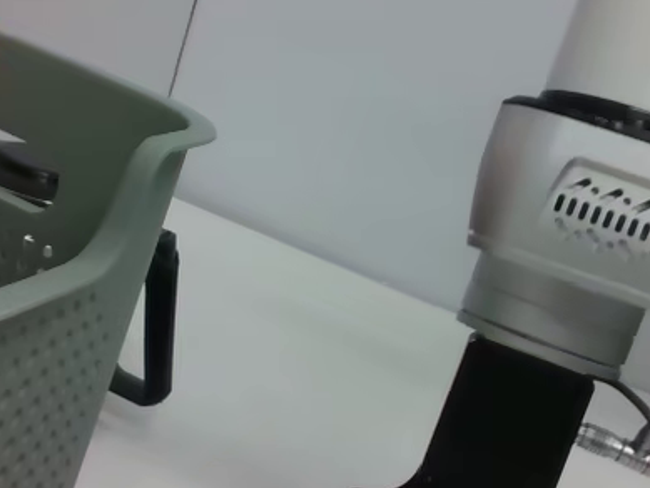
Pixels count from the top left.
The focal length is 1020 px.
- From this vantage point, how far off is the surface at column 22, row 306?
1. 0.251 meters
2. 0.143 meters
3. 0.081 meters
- 1.
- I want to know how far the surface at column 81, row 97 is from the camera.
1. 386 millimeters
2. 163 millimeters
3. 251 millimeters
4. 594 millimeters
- 1.
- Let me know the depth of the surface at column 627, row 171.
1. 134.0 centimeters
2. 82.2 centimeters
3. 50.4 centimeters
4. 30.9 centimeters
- 4.
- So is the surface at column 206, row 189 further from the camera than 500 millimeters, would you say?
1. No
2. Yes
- 2.
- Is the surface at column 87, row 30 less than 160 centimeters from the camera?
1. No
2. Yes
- 2.
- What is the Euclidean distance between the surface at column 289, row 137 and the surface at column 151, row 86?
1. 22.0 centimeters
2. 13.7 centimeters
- 2.
